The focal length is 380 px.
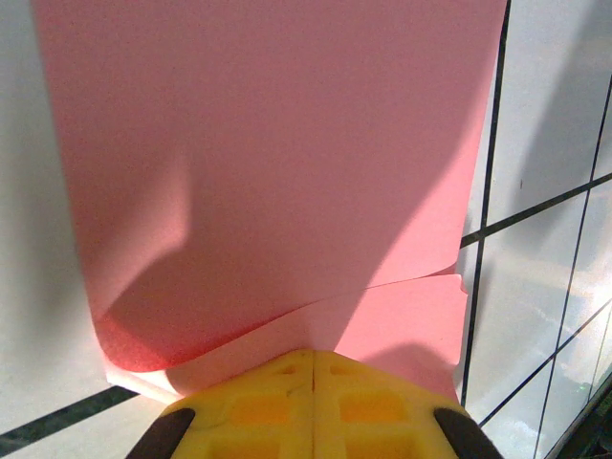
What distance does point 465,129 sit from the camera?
0.110 m

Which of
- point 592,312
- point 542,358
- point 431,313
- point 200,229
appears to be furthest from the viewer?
point 592,312

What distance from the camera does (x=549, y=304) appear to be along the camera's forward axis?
193 mm

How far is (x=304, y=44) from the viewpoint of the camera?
0.237 ft

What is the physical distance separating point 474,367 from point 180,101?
5.99 inches

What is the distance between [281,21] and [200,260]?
0.151 feet

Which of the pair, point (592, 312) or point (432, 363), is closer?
point (432, 363)

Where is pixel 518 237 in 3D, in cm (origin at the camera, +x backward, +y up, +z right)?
(-15.1, -0.2, 8.6)

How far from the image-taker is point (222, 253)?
0.073m

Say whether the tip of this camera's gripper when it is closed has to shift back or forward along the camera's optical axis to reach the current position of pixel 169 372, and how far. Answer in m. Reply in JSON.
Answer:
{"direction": "back", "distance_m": 0.022}

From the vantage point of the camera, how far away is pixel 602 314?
0.268 m

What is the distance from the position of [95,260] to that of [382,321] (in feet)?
0.250

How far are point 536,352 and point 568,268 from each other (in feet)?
0.156

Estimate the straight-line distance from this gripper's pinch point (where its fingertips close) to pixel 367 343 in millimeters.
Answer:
21

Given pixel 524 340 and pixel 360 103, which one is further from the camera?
pixel 524 340

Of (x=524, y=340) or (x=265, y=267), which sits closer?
(x=265, y=267)

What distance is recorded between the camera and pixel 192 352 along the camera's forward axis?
0.074 metres

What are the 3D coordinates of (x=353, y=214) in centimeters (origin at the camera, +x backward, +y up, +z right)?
(-9.1, 0.4, 1.2)

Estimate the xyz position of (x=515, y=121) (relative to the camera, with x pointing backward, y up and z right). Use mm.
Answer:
(-127, 37, 72)

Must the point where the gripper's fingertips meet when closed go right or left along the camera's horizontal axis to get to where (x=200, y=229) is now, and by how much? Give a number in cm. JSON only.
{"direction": "left", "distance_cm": 2.0}

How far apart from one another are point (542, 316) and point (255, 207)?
7.19 inches

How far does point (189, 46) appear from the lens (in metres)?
0.060

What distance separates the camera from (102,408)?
6.6 centimetres

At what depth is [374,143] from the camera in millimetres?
90

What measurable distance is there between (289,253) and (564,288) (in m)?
0.189

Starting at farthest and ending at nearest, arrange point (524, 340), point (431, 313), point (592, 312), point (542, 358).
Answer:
1. point (592, 312)
2. point (542, 358)
3. point (524, 340)
4. point (431, 313)

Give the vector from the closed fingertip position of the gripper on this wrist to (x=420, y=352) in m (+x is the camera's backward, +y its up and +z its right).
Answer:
(-0.027, -0.004, 0.036)
